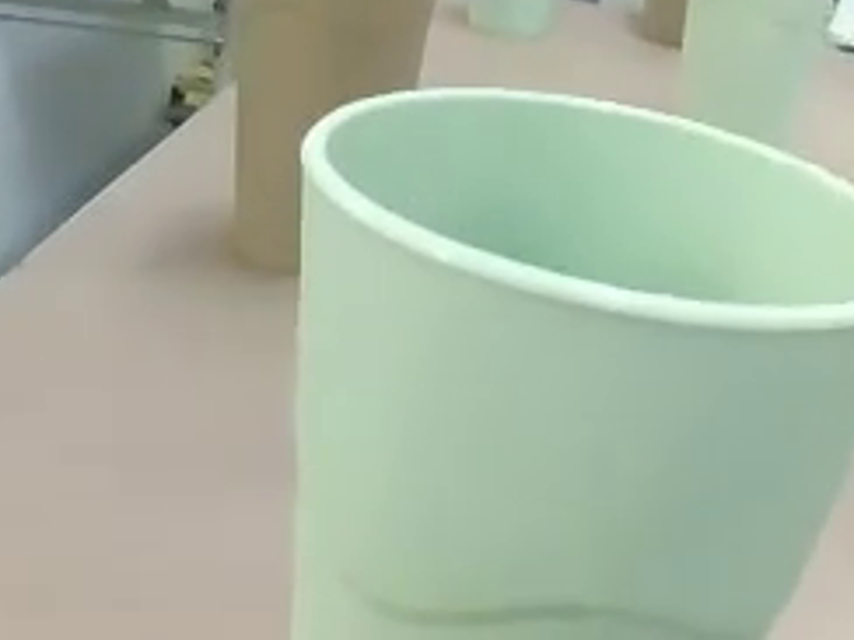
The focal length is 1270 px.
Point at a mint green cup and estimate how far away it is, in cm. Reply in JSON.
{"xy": [603, 330], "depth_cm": 13.9}
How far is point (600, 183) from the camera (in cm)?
21.5
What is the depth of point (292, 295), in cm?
51.8
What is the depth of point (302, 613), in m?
0.20
